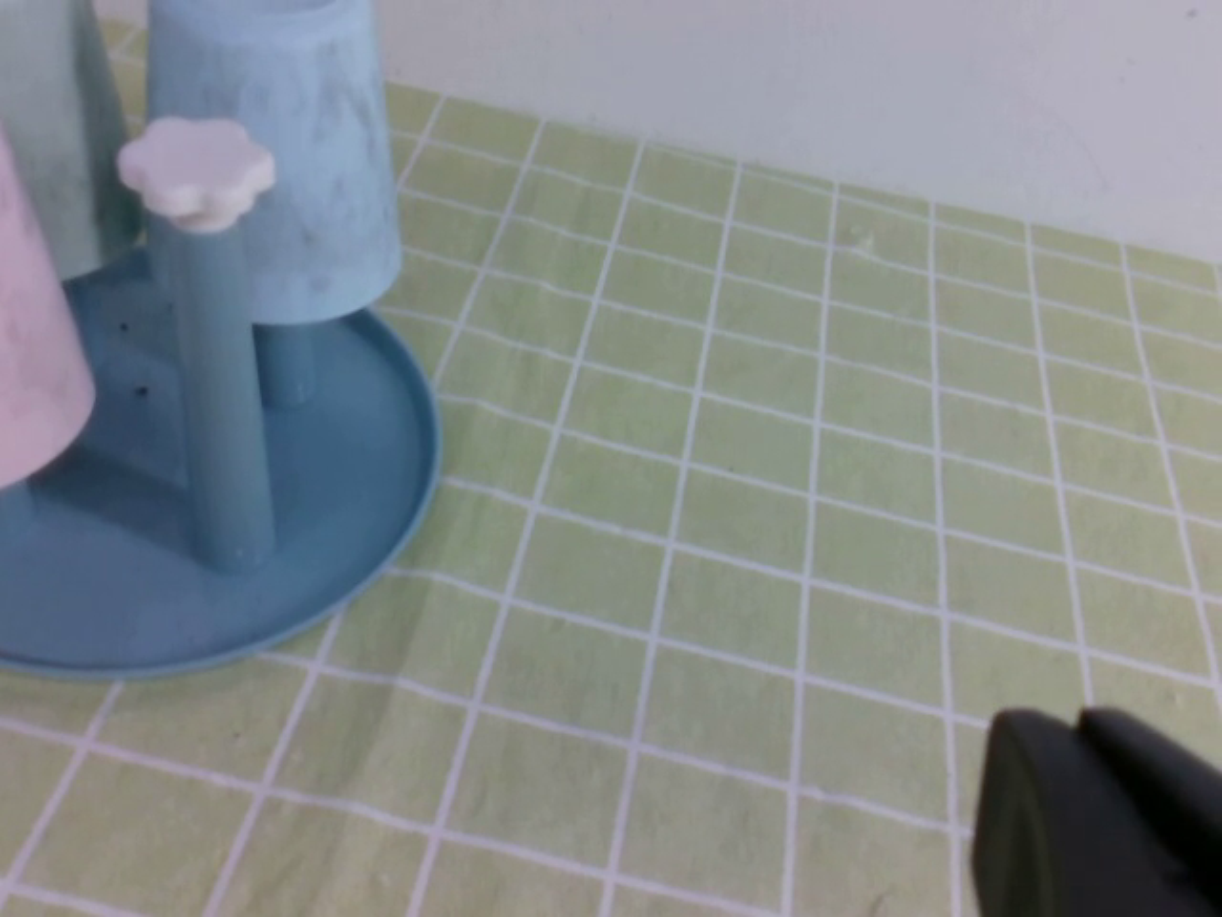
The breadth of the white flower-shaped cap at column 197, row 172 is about 3.0cm.
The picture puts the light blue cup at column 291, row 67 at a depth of 29.7cm.
